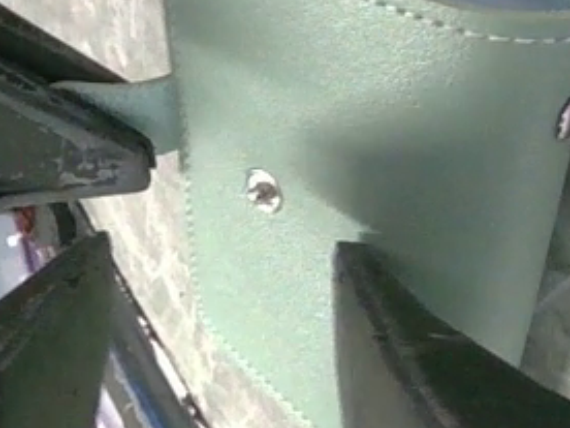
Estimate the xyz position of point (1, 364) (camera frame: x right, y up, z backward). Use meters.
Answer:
(-0.029, -0.015, -0.090)

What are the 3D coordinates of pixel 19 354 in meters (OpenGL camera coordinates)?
(-0.028, -0.014, -0.093)

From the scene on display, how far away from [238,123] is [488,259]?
0.167 ft

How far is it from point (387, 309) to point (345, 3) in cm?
4.3

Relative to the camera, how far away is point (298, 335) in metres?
0.176

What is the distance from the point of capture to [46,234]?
513 mm

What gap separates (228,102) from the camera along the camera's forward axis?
0.519ft

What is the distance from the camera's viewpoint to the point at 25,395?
88 mm

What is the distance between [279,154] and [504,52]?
0.051 meters

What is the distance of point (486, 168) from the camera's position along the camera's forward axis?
0.409 feet

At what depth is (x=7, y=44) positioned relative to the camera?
0.167m

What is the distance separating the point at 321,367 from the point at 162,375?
0.831 ft

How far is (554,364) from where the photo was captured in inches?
6.17

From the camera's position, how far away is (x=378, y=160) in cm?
13.5

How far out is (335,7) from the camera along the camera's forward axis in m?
0.126

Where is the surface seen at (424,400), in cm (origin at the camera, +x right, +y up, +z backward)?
(1.2, -1.7, -8.3)
